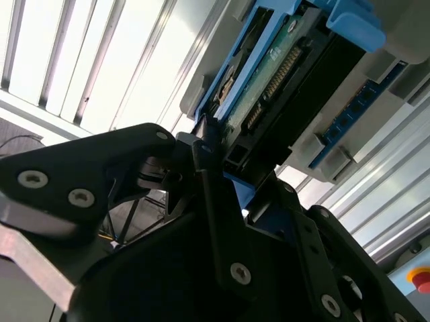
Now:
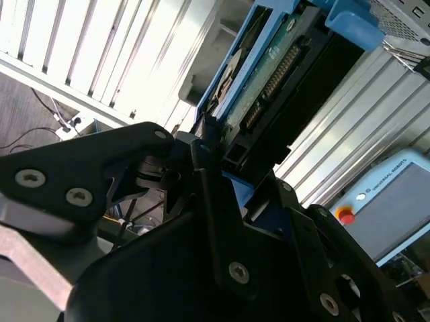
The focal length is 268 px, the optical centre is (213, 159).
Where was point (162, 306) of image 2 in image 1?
on the gripper
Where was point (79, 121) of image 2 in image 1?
hidden
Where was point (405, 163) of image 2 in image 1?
out of view
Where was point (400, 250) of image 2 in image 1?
out of view
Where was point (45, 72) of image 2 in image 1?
out of view
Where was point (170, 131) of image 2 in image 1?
hidden
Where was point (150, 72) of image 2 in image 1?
[134, 71]
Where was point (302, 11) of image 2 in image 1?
on the gripper
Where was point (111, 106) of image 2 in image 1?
[76, 123]
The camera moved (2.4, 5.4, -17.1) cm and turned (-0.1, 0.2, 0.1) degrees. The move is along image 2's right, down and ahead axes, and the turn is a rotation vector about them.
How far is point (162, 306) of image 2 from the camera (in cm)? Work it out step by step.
Same point in image 1: it moves with the camera, so can't triangulate
Depth ≈ 5.7 cm
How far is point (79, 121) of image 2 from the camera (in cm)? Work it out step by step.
Same point in image 1: hidden, so can't triangulate
Depth ≈ 138.4 cm
